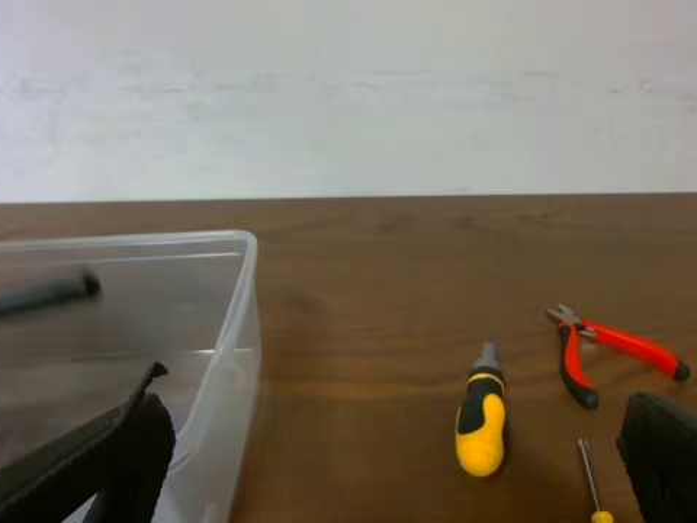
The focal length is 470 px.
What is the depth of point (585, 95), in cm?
54.9
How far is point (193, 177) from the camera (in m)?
0.594
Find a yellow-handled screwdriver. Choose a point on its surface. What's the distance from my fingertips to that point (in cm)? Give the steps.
Where the fingertips would meet: pixel (391, 432), depth ≈ 9.5 cm
Yellow-handled screwdriver: pixel (481, 411), depth ≈ 27.3 cm
Ahead = object depth - fingertip depth = 27.3 - 9.5 = 17.8 cm
Right of the fingertips ≈ 5.2 cm
Down from the fingertips ≈ 5.4 cm
Distance = √(ahead² + right² + down²) = √(17.8² + 5.2² + 5.4²) = 19.3 cm
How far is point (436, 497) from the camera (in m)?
0.260
